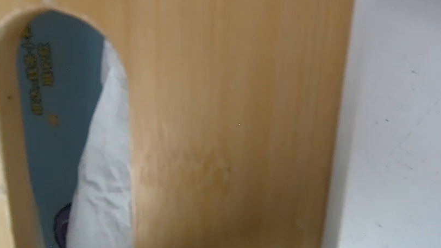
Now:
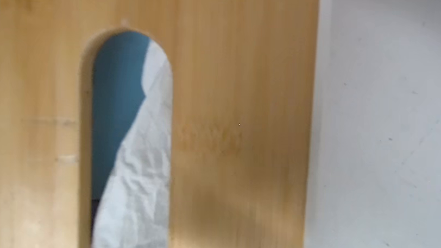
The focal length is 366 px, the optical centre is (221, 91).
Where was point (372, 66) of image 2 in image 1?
[370, 43]
